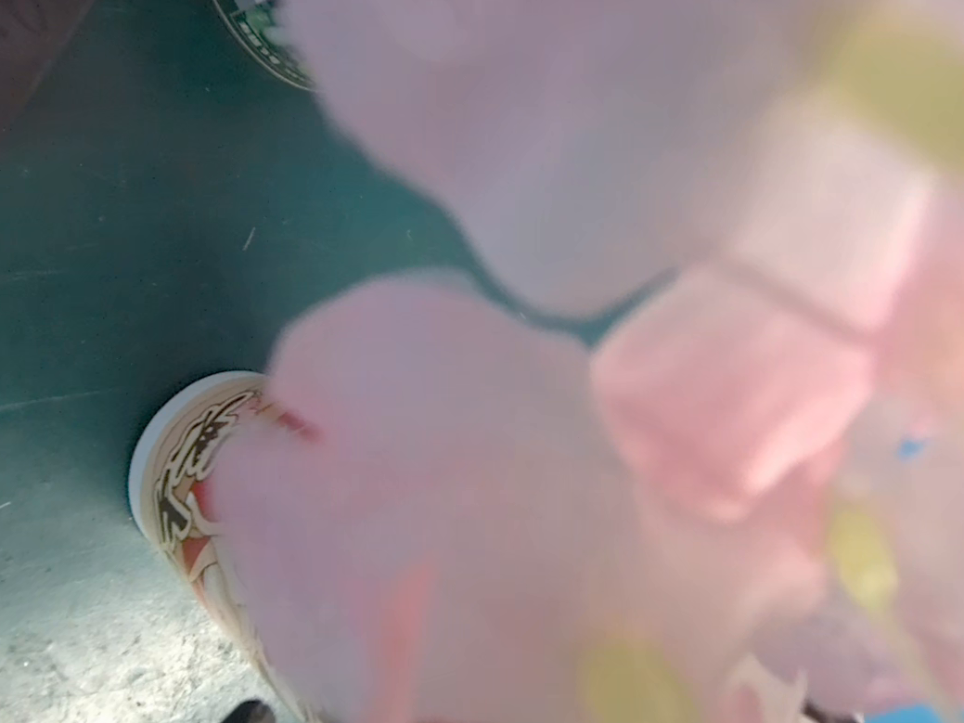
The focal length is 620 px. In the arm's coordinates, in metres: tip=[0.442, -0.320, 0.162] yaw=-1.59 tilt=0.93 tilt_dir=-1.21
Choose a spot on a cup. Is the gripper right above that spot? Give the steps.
Cup: pixel (188, 482)
Where the gripper would land: (195, 499)
Error right in the picture ~ 0.000 m
Error up in the picture ~ 0.004 m
Picture right, in the arm's axes = (cos(yaw), sin(yaw)) = (cos(-1.59), sin(-1.59)) = (-0.019, -1.000)
Picture up, in the arm's axes = (-sin(yaw), cos(yaw)) = (1.000, -0.019)
Move = error right * picture right + error up * picture up = 0.000 * (-0.019, -1.000) + 0.004 * (1.000, -0.019) = (0.004, 0.000) m
Goal = tip + move = (0.442, -0.320) + (0.004, 0.000) = (0.446, -0.320) m
Length of the move = sqrt(0.004**2 + 0.000**2) = 0.004 m
Lined up (within 0.02 m)? 0.004 < 0.02, so yes
